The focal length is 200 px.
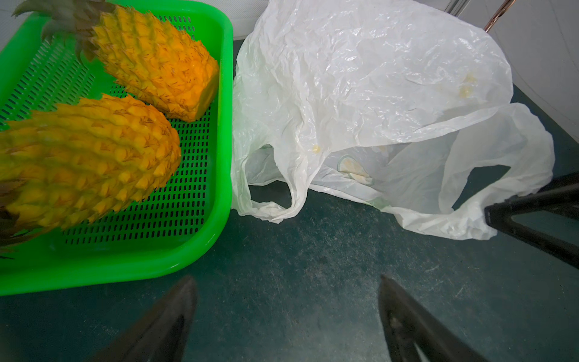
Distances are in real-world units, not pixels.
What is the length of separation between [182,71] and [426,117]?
294 mm

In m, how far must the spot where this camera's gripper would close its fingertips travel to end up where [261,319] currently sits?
0.176

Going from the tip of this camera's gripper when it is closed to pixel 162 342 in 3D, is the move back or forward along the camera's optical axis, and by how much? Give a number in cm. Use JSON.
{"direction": "back", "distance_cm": 2.1}

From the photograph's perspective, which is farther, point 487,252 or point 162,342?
point 487,252

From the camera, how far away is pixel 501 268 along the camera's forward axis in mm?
288

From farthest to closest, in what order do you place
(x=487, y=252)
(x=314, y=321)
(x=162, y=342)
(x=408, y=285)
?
(x=487, y=252)
(x=408, y=285)
(x=314, y=321)
(x=162, y=342)

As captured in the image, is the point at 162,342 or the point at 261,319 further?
the point at 261,319

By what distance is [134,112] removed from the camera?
0.213 meters

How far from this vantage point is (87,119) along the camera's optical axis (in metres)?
0.184

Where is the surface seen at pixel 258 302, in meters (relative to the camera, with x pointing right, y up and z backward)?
(-0.033, -0.141, -0.240)

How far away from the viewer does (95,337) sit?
213mm

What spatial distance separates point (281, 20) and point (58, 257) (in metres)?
0.386

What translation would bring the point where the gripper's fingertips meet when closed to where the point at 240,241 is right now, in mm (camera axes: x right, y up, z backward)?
(-60, -32, -172)

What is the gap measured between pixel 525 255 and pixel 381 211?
0.224m

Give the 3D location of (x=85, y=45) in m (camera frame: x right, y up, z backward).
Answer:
(-0.260, 0.157, -0.262)

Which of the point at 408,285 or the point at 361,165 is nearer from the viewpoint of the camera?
the point at 408,285

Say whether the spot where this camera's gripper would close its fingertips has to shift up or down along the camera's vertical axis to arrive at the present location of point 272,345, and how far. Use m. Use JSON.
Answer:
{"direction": "down", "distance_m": 0.126}

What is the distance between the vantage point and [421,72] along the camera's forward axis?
9.12 inches

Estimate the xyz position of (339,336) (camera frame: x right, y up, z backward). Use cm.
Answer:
(6.1, -17.4, -23.4)

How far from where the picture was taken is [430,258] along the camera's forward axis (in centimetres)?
28.3

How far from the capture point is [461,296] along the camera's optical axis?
0.267 metres

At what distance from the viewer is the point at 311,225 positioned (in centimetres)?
28.5

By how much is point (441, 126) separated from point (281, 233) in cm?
21.9

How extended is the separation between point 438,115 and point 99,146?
346 mm

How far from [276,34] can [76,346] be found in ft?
1.324

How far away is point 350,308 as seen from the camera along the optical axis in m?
0.247

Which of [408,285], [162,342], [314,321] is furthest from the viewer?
[408,285]
